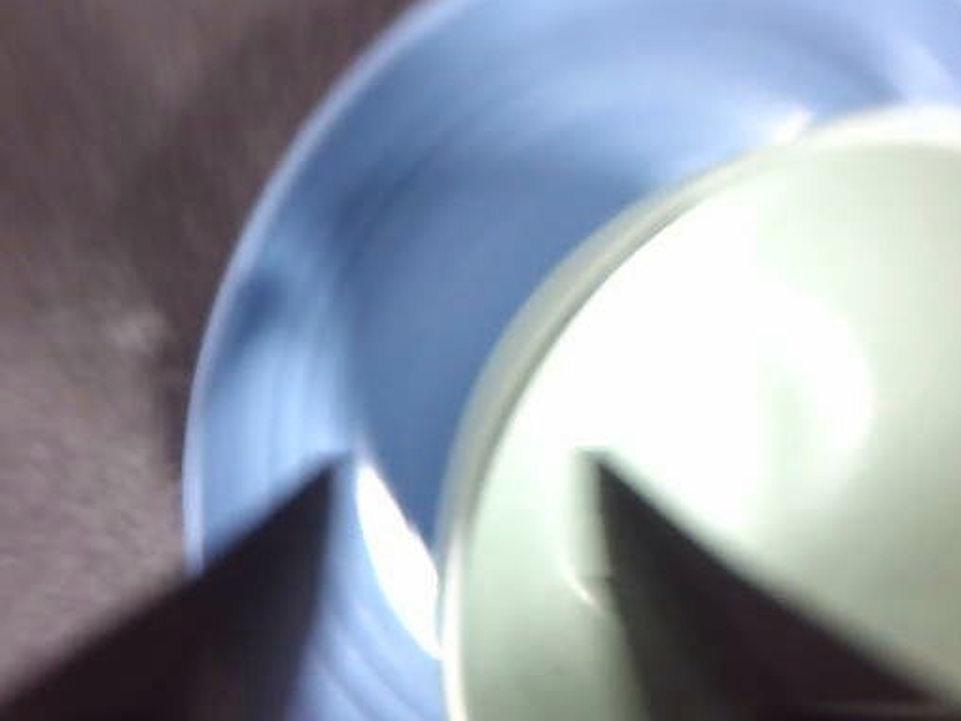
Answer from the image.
wrist cam up-down from the tool axis to the blue plate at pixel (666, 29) (cm; count down as positive) = -5.6
axial distance tip to the blue plate (cm) = 6.6
the blue plate offset left or right of the jaws (cm; count right as positive) = 3.7
